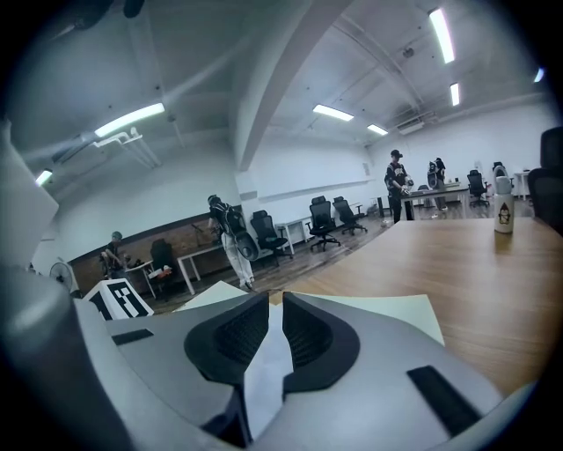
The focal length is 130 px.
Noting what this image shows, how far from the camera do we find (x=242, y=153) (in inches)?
82.83

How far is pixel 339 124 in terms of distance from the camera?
3.241m

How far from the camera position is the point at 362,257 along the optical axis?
418 millimetres

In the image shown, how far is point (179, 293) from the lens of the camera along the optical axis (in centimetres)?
201.3

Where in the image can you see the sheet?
(263, 371)

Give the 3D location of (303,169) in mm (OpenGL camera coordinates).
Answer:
(672, 1560, -3447)

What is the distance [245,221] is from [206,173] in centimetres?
139.5

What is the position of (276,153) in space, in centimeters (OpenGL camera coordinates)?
(-4.9, 186.8, -316.1)

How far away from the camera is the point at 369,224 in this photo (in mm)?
3535

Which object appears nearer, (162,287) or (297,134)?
(162,287)

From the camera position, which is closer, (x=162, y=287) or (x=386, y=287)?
(x=386, y=287)

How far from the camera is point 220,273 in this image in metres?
2.717

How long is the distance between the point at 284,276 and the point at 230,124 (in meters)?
3.071

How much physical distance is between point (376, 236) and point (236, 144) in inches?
137.06

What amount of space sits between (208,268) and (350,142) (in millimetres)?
6182

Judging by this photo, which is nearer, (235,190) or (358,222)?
(235,190)

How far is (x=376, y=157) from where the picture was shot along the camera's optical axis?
4423 millimetres

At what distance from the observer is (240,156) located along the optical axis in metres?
2.252
